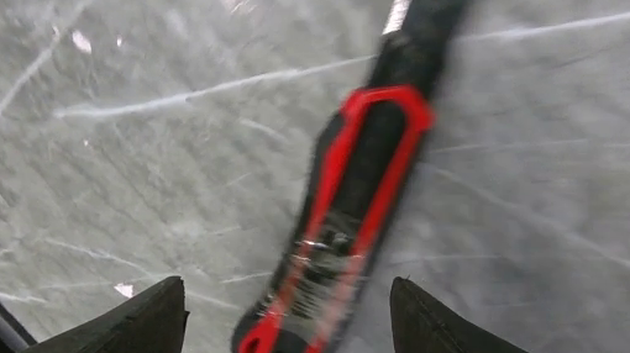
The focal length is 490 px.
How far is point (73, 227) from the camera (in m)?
0.212
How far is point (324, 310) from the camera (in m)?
0.179
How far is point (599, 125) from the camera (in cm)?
14.8
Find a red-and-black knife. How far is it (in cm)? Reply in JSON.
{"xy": [287, 337], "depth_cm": 19.0}
